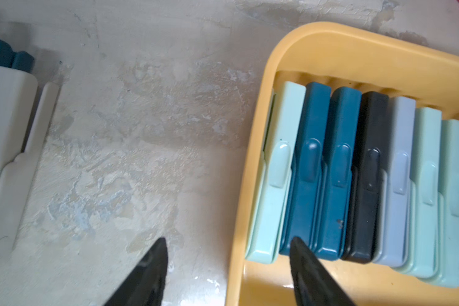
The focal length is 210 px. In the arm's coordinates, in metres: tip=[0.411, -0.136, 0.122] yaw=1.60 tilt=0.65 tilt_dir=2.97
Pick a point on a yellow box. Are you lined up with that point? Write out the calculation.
Yellow box: pixel (333, 54)
Going straight down, the gripper lands at: (217, 205)
Gap right in the picture ≈ 0.085 m
Gap up in the picture ≈ 0.115 m
Picture right, in the arm's axes = (cos(yaw), sin(yaw)) = (cos(1.60), sin(1.60)) = (-0.029, 1.000)
Picture up, in the arm's axes = (-sin(yaw), cos(yaw)) = (-1.000, -0.029)
Move = gap right · picture right + gap up · picture up = 0.085 · (-0.029, 1.000) + 0.115 · (-1.000, -0.029) = (-0.117, 0.082) m
Target = tip + move = (0.411, -0.136) + (-0.117, 0.082) = (0.294, -0.054) m
Length of the move = √((-0.117)² + 0.082²) = 0.143 m
Lined up (within 0.02 m)? 0.143 ≥ 0.02, so no
